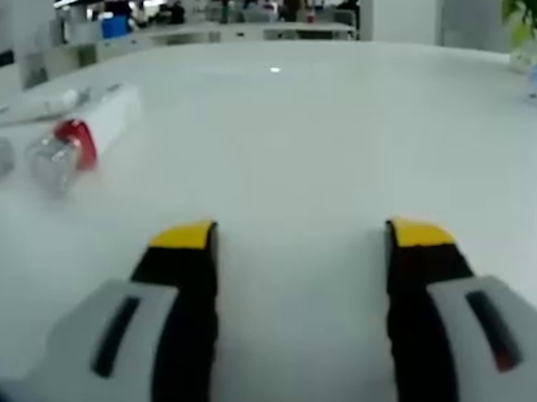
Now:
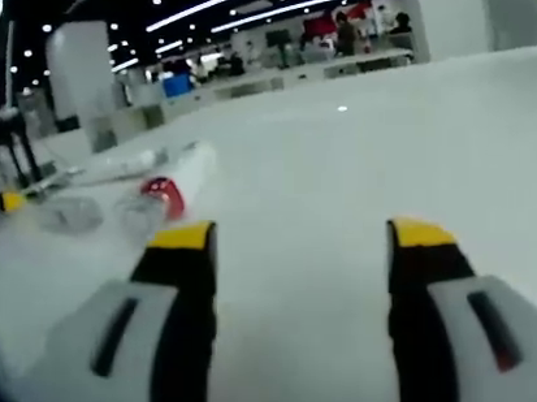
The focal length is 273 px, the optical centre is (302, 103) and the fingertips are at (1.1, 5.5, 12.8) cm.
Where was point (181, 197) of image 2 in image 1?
[93, 144]
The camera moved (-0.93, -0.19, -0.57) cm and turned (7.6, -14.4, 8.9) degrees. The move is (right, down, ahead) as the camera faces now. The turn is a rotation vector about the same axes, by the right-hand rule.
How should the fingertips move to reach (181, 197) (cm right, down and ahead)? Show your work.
Same point in image 1: (93, 144)
Lens distortion: too large to triangulate
Depth by eye: about 20.7 cm
Right of the camera: about -10.3 cm
Down from the camera: about 8.0 cm
From the fingertips = (right, down, depth) - fingertips = (-10.3, 8.0, 20.7) - (1.1, 5.5, 12.8) = (-11.4, 2.5, 7.9) cm
Between the fingers? no
